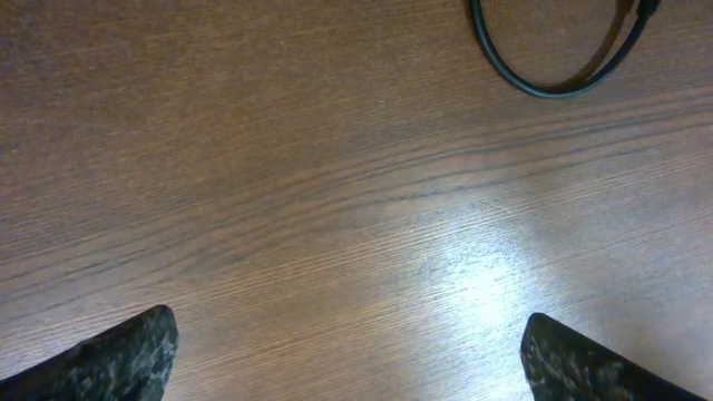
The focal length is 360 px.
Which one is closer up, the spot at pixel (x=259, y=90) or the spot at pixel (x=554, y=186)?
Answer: The spot at pixel (x=259, y=90).
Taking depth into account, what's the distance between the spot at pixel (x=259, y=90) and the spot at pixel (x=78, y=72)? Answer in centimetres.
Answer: About 7.9 centimeters.
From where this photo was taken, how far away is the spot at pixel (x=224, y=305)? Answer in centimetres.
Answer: About 20.7 centimeters.
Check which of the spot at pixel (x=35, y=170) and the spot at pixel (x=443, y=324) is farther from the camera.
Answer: The spot at pixel (x=443, y=324).
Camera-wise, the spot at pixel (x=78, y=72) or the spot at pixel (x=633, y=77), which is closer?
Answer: The spot at pixel (x=78, y=72).
